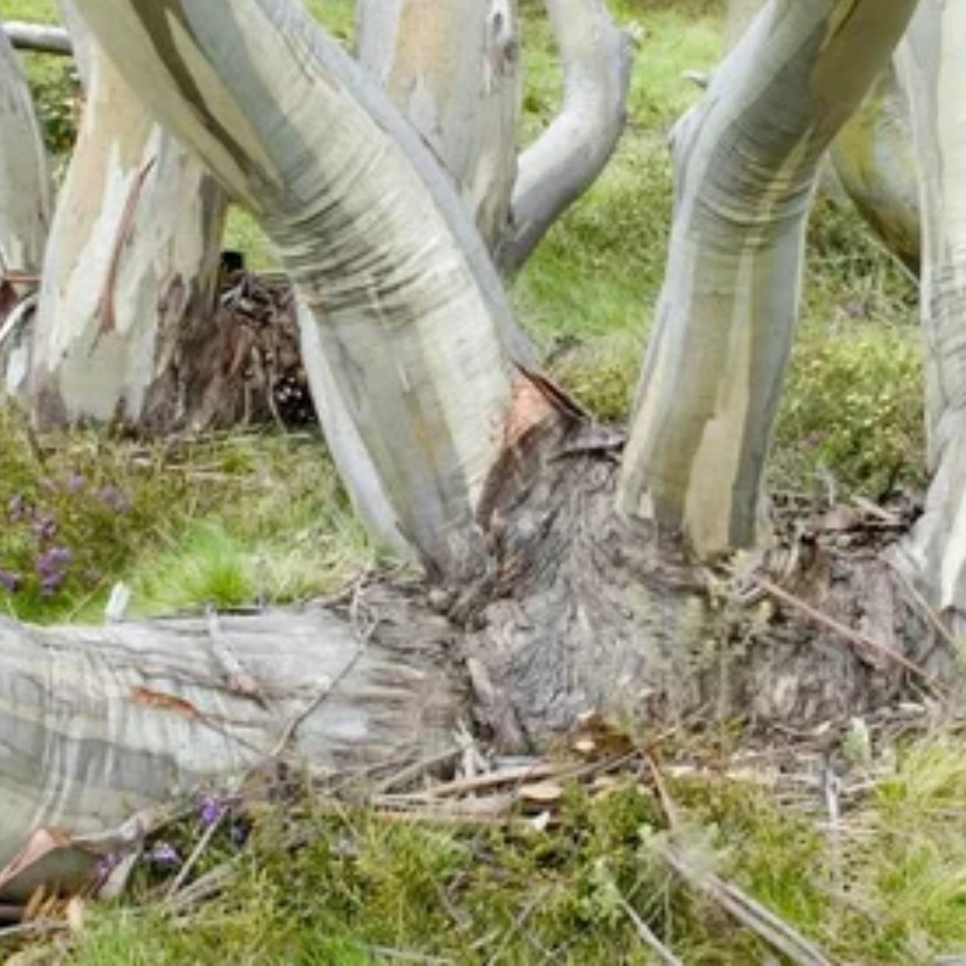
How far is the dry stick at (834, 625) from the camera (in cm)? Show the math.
Endpoints: (759, 578), (932, 686)
Real span ≈ 31.1 cm
Apparent span = √((932 − 759)² + (686 − 578)²) = 204 px
Focal length ≈ 1810 px
Distance from the camera = focal length × real span ÷ apparent span = 1810 × 31.1 ÷ 204 = 275.9 cm
